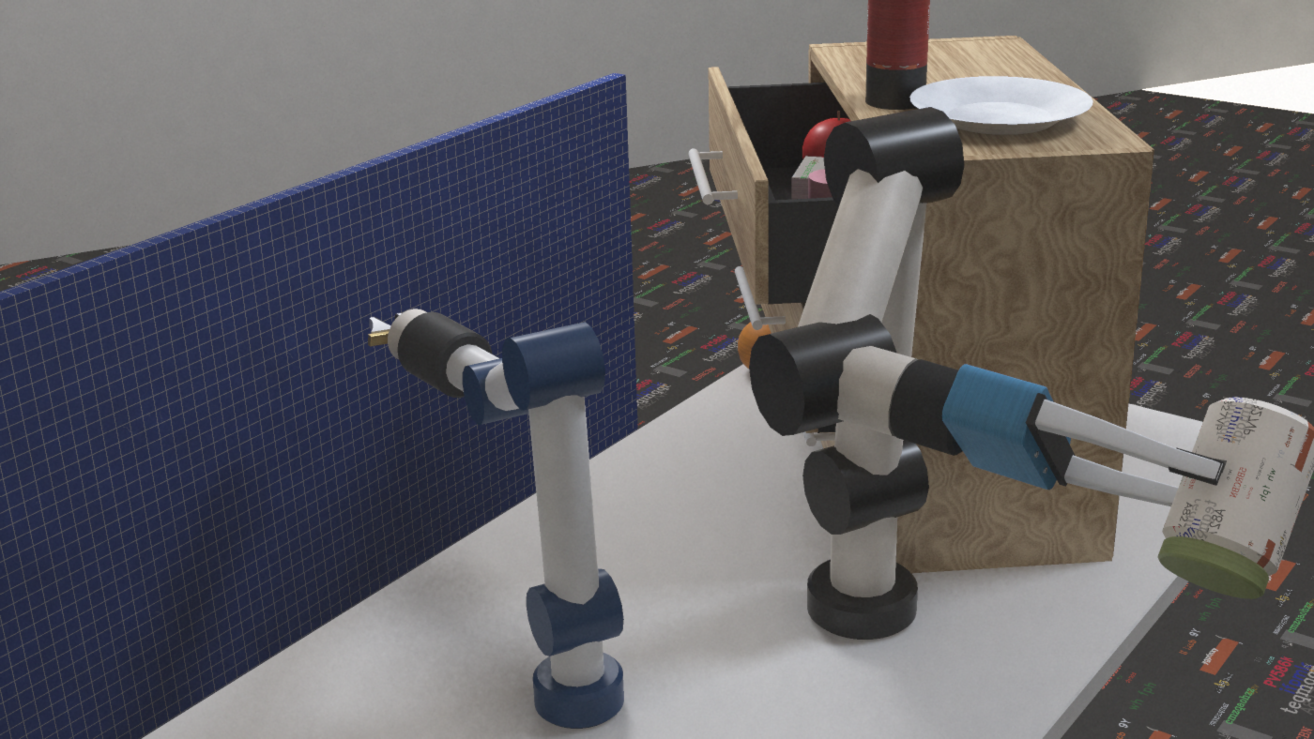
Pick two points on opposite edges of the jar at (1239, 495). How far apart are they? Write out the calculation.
Actual size ≈ 13.0 cm
Edge pixels: (1206, 588), (1272, 405)
Size in pixels = √((1272 - 1206)² + (588 - 405)²) = 195 px
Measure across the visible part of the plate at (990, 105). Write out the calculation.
Actual size ≈ 16.6 cm
Edge pixels: (914, 105), (1092, 105)
Size in pixels = 1092 - 914 = 178 px
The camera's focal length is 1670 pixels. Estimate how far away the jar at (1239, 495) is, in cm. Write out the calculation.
Distance = focal length · actual size / size in pixels = 1670 · 13.0 / 195 = 111.3 cm
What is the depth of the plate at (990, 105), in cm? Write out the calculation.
Distance = focal length · actual size / size in pixels = 1670 · 16.6 / 178 = 155.7 cm
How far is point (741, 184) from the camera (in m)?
1.608
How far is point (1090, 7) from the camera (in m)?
6.088
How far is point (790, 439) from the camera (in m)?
1.937
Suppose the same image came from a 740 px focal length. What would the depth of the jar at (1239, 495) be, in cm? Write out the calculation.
Distance = focal length · actual size / size in pixels = 740 · 13.0 / 195 = 49.3 cm
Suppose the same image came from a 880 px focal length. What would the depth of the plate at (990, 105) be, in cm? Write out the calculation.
Distance = focal length · actual size / size in pixels = 880 · 16.6 / 178 = 82.1 cm
